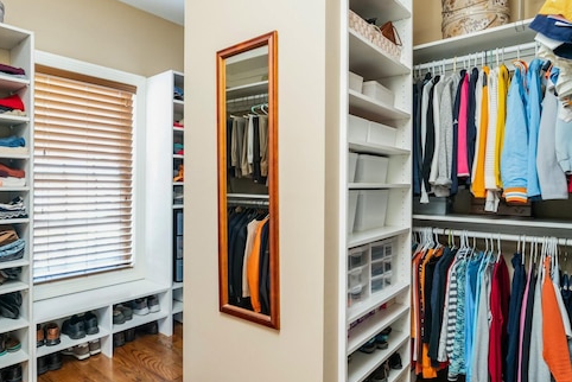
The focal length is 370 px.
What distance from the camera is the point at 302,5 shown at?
1.47m

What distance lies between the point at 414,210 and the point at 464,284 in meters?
0.57

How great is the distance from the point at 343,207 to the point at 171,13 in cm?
259

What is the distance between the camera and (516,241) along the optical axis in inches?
92.1

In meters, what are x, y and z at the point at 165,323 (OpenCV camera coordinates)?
(-0.95, 1.04, 2.86)

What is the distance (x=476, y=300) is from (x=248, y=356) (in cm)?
126

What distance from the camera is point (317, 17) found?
1424 mm

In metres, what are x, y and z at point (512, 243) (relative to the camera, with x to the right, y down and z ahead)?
(1.37, 0.32, 2.45)

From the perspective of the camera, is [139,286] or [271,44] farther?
[139,286]

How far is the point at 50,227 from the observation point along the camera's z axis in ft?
8.29

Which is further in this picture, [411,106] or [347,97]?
[411,106]

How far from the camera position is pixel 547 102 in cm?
185

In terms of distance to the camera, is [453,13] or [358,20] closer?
[358,20]

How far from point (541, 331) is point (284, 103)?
5.44 feet

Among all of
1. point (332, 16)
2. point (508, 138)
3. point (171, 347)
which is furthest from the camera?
point (171, 347)

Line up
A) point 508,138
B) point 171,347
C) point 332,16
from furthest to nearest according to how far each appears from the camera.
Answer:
1. point 171,347
2. point 508,138
3. point 332,16

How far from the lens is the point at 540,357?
1936 millimetres

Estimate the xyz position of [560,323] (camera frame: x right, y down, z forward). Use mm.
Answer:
(1282, 622, 1909)

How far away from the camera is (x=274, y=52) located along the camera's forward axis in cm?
154

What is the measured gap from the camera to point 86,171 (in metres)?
2.71

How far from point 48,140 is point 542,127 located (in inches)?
116

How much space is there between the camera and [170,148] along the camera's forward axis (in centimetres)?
280

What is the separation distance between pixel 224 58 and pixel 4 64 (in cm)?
150
